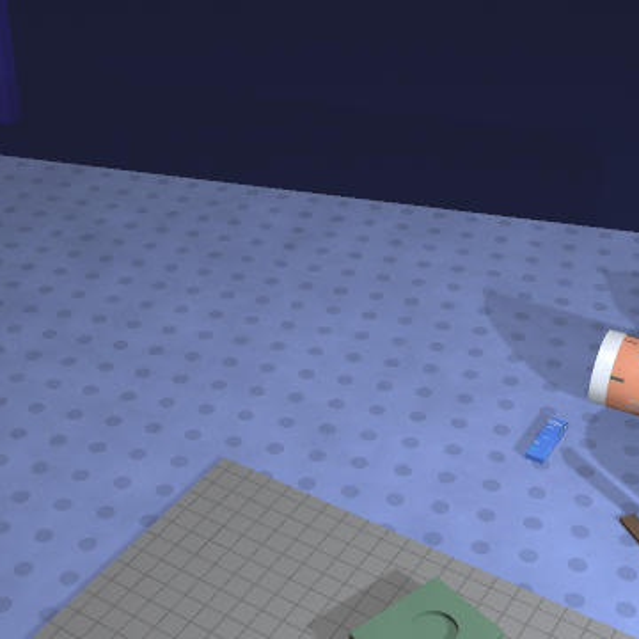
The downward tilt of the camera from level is 34 degrees.
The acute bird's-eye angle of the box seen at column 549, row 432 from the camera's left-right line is 59 degrees.
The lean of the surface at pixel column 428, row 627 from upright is 90 degrees.
